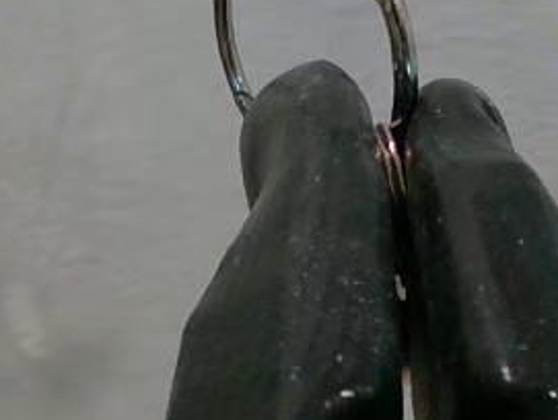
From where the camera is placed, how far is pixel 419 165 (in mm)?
82

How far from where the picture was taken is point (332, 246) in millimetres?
69

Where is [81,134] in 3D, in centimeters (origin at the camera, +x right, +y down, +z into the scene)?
(-5.0, -2.0, 21.8)

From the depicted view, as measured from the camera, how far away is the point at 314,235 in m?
0.069

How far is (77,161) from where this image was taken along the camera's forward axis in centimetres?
22.2

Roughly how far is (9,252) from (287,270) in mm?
203

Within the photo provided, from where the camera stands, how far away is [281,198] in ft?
0.243

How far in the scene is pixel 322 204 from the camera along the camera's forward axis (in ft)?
0.237

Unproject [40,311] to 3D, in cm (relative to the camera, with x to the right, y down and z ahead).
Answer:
(-6.8, 2.8, 25.1)

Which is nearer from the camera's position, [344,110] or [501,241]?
[501,241]

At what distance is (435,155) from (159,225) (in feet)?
0.444

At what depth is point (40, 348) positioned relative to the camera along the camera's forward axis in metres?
0.256

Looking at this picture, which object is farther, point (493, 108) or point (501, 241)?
point (493, 108)

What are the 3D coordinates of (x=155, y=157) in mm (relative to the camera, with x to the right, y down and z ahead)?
(-29, -13, 202)

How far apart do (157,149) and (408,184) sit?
126 mm

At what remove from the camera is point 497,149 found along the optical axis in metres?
0.081

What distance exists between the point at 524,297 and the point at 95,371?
19.4 centimetres

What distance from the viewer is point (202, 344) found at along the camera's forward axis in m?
0.065

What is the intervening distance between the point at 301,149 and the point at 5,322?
20.4 cm
